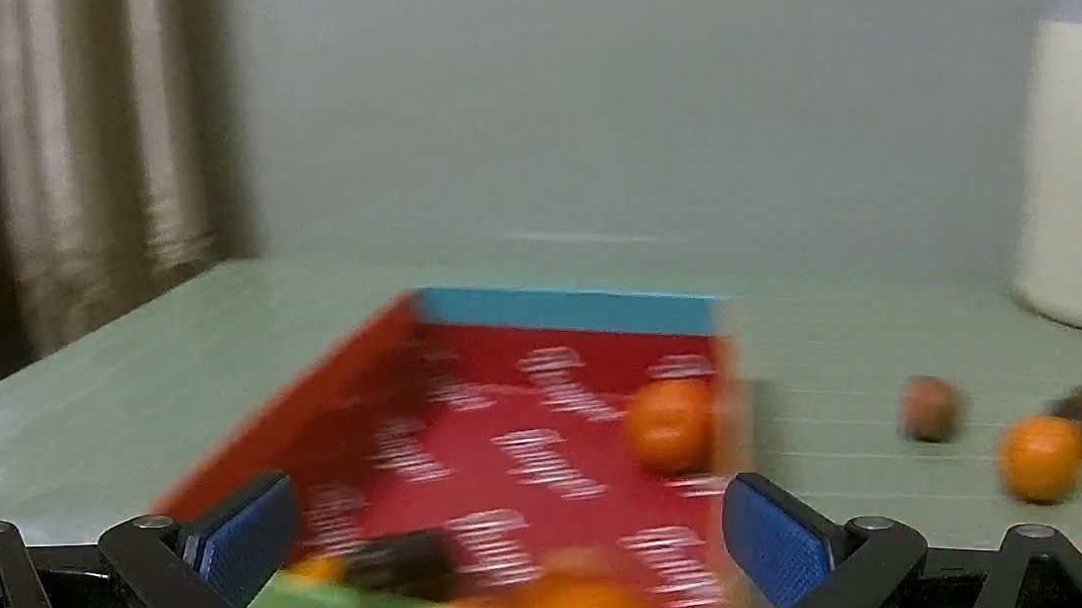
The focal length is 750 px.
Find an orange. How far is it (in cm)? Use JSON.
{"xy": [669, 424], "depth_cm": 30.1}
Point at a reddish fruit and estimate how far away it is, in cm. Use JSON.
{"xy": [927, 408], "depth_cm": 30.5}
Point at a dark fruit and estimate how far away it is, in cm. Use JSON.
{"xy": [405, 559], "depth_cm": 20.8}
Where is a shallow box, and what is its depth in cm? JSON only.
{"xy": [354, 371], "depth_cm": 33.3}
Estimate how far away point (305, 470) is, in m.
0.29
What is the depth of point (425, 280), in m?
0.63
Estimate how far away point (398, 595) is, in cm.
20.4
